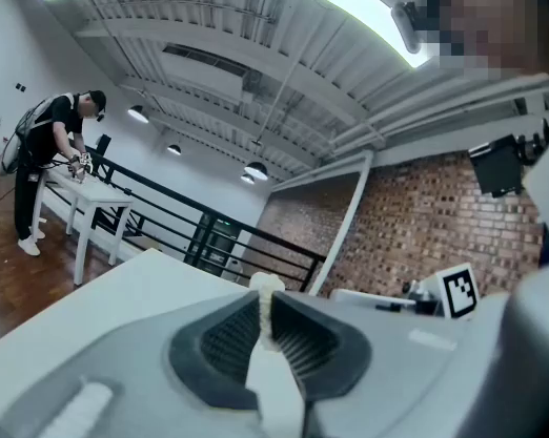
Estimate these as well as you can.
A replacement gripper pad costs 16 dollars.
Q1. Give me the depth of point (361, 157).
A1. 2.04 metres

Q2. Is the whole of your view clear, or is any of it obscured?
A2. The top right corner is obscured by pixelation, while most of the rest is fairly clear.

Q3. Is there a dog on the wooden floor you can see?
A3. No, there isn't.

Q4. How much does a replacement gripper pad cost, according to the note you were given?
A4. 16 dollars

Q5. Camera distance of the black railing near (178, 224)?
A5. 4.85 metres

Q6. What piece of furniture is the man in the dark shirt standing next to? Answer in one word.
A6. Table

